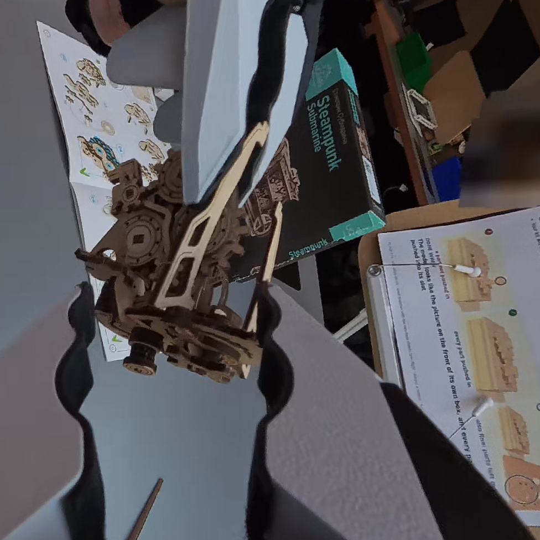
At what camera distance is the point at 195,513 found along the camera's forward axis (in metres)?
0.352

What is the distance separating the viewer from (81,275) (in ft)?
1.091

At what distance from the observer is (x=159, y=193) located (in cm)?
15.1

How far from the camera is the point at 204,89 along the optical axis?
0.464 feet

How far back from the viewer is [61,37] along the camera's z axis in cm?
40.4

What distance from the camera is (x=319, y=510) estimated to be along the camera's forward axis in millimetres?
66

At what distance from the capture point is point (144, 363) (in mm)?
150

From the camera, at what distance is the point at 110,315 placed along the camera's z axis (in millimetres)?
145

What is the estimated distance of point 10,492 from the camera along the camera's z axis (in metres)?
0.059
